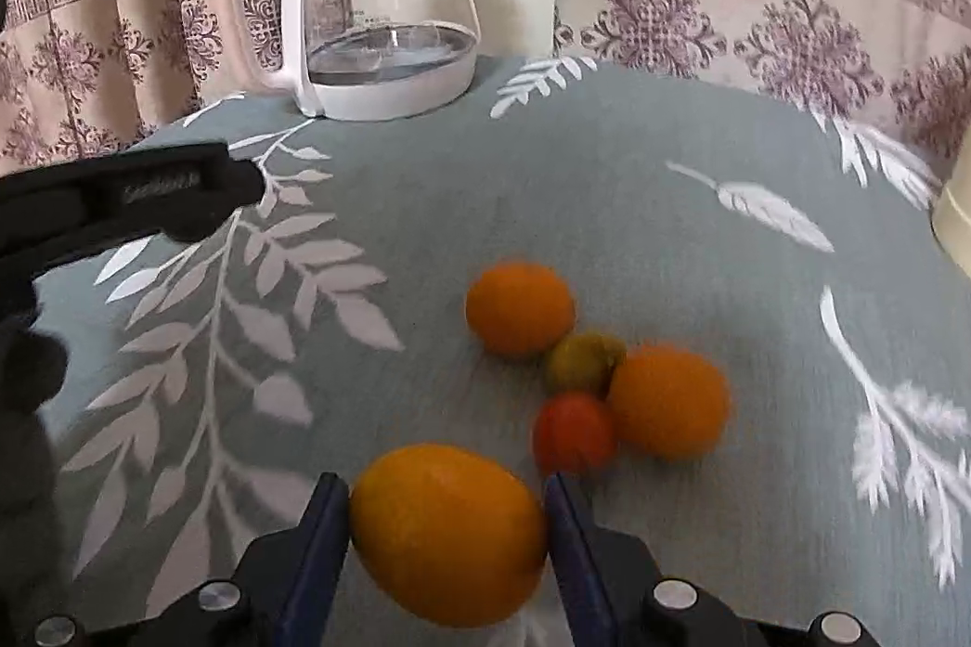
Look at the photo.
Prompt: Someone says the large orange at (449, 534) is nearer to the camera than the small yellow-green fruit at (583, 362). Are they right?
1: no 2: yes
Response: 2

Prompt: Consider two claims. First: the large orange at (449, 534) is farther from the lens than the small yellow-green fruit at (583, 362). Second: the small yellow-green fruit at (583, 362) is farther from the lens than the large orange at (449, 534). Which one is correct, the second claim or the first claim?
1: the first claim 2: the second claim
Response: 2

